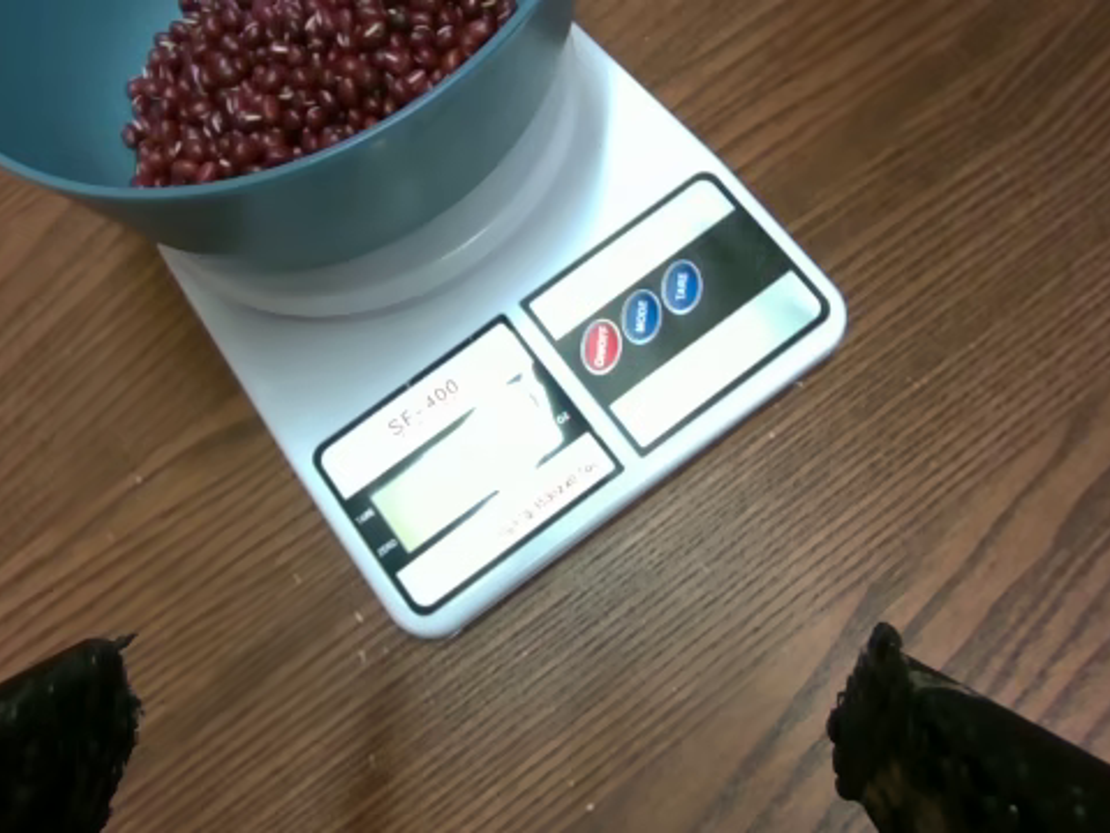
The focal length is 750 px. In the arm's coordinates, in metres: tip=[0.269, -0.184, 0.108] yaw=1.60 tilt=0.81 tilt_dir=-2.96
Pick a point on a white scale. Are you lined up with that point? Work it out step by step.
White scale: pixel (489, 371)
Spot straight below the gripper: (563, 686)
Gap right in the picture ~ -0.017 m
Gap up in the picture ~ 0.084 m
Picture right, in the arm's axes = (cos(yaw), sin(yaw)) = (cos(1.60), sin(1.60)) = (-0.029, 1.000)
Picture up, in the arm's axes = (-sin(yaw), cos(yaw)) = (-1.000, -0.029)
Move = gap right * picture right + gap up * picture up = -0.017 * (-0.029, 1.000) + 0.084 * (-1.000, -0.029) = (-0.084, -0.019) m
Goal = tip + move = (0.269, -0.184) + (-0.084, -0.019) = (0.185, -0.203) m
Distance to move = sqrt((-0.084)**2 + (-0.019)**2) = 0.086 m
Lined up (within 0.02 m)? 0.086 >= 0.02, so no
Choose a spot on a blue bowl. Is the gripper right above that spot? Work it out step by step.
Blue bowl: pixel (26, 65)
Spot straight below the gripper: (563, 686)
Gap right in the picture ~ -0.134 m
Gap up in the picture ~ 0.155 m
Picture right, in the arm's axes = (cos(yaw), sin(yaw)) = (cos(1.60), sin(1.60)) = (-0.029, 1.000)
Picture up, in the arm's axes = (-sin(yaw), cos(yaw)) = (-1.000, -0.029)
Move = gap right * picture right + gap up * picture up = -0.134 * (-0.029, 1.000) + 0.155 * (-1.000, -0.029) = (-0.151, -0.138) m
Goal = tip + move = (0.269, -0.184) + (-0.151, -0.138) = (0.118, -0.322) m
Distance to move = sqrt((-0.151)**2 + (-0.138)**2) = 0.205 m
Lined up (within 0.02 m)? 0.205 >= 0.02, so no
